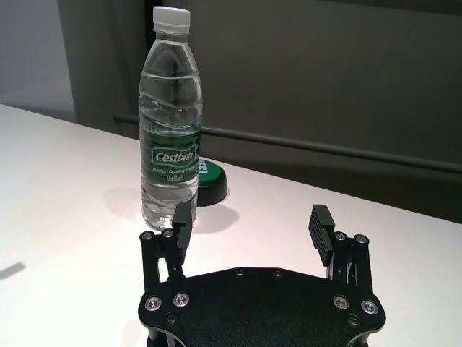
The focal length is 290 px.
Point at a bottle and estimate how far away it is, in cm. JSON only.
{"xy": [170, 90], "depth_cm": 25.1}
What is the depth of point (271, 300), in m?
0.103
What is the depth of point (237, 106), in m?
0.913
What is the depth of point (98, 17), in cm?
63.7
